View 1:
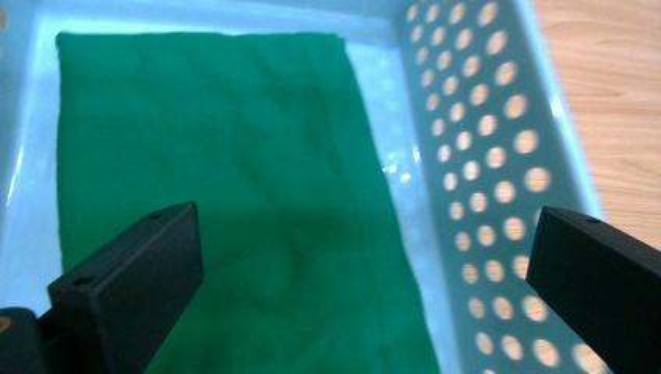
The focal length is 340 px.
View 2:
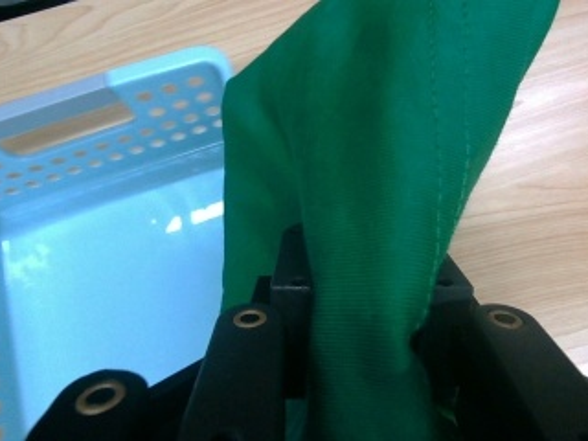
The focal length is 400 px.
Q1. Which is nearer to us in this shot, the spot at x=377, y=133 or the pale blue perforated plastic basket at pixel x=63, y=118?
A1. The spot at x=377, y=133.

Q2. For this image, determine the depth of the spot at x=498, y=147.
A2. 27.0 centimeters.

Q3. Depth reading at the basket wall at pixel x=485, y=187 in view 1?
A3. 14.7 centimeters.

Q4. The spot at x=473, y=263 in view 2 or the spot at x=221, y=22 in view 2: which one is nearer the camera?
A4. The spot at x=473, y=263 in view 2.

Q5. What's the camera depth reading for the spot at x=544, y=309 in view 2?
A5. 24.4 centimeters.

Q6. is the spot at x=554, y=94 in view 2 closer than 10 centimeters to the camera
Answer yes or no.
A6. No.

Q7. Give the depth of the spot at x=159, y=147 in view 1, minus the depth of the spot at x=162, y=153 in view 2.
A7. -15.2 centimeters.

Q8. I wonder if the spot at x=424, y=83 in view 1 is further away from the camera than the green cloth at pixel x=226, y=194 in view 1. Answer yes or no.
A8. Yes.

